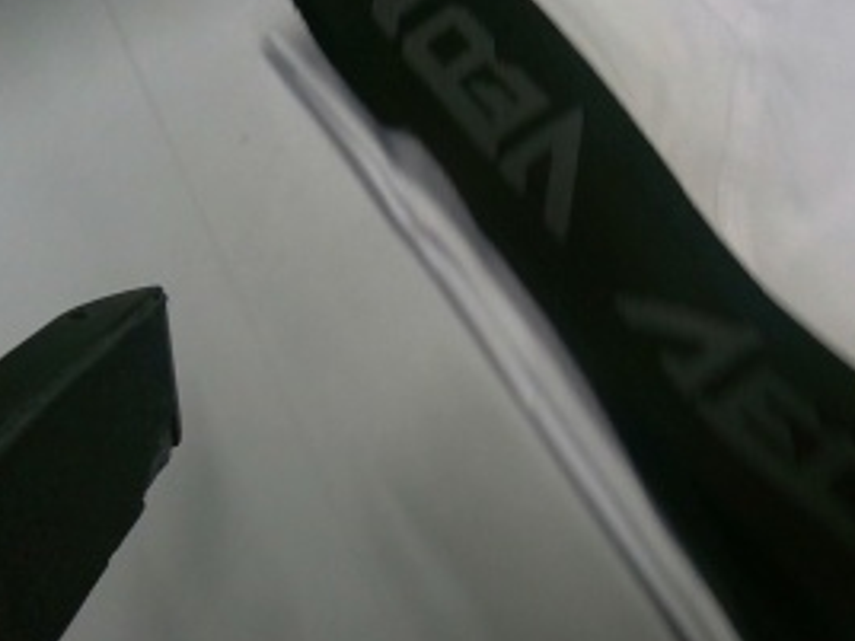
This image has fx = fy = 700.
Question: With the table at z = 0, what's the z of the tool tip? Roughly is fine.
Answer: ~1 in

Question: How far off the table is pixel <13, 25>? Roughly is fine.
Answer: ~0 in

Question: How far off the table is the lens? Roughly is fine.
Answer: ~5 in

